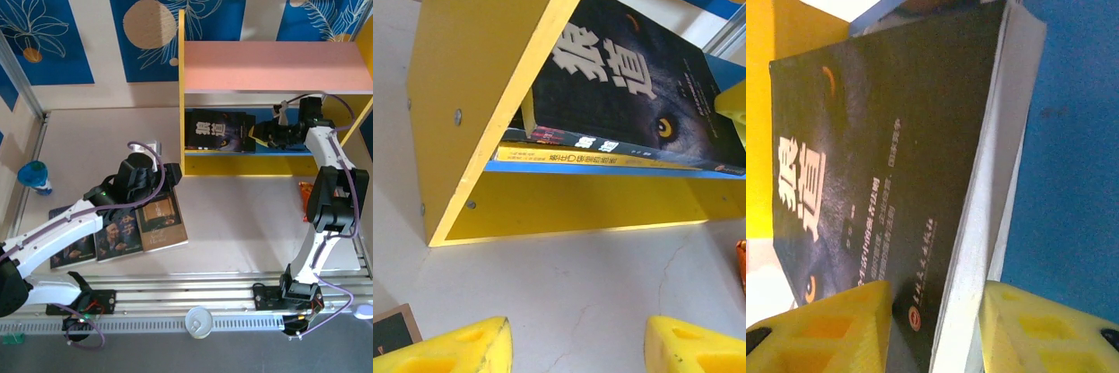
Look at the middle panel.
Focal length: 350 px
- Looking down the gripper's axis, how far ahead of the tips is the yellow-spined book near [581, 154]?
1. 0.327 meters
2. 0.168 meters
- 2
